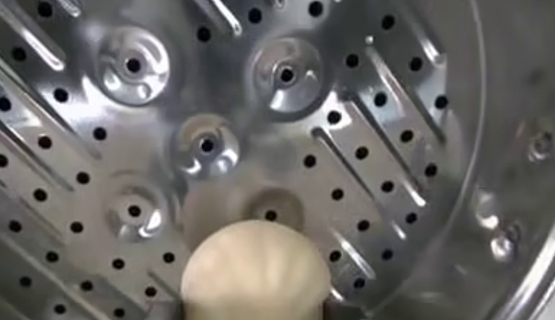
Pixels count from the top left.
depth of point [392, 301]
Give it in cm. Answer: 27.3 cm
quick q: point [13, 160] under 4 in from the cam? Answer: no
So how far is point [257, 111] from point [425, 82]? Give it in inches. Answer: 3.3 in
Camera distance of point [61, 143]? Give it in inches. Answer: 8.9 in
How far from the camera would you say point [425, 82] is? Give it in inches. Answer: 9.8 in
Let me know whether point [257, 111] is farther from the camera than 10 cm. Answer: yes
